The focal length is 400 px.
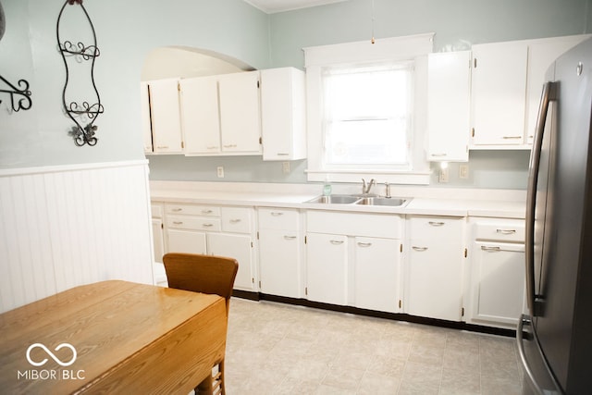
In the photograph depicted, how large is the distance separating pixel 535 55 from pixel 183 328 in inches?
116

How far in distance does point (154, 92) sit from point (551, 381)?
4.09m

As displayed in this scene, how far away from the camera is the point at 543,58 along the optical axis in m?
2.83

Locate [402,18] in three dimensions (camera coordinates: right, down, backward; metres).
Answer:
(0.94, -1.56, -3.49)

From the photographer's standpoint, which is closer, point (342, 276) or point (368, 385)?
point (368, 385)

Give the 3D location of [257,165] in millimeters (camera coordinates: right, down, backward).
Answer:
(-408, -344, -4234)

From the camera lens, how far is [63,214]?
2076mm

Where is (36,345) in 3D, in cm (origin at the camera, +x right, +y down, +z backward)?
(-89, 51, -137)

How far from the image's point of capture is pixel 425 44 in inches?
135

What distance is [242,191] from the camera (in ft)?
14.1

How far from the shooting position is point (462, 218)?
2.92m

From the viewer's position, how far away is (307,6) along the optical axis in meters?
3.83

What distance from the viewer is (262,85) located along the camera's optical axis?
12.1ft

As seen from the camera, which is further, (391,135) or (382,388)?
(391,135)

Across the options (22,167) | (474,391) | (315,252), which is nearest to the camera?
(22,167)

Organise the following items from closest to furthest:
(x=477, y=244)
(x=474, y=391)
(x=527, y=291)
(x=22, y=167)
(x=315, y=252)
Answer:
(x=527, y=291) → (x=22, y=167) → (x=474, y=391) → (x=477, y=244) → (x=315, y=252)

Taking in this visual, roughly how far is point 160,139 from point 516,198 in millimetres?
3431

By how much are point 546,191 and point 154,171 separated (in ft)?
14.2

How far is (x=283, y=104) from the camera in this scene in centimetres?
366

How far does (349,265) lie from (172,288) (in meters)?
1.68

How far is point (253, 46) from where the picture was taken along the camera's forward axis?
12.6ft

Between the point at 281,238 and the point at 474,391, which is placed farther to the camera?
the point at 281,238

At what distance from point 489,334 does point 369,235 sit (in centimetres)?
114
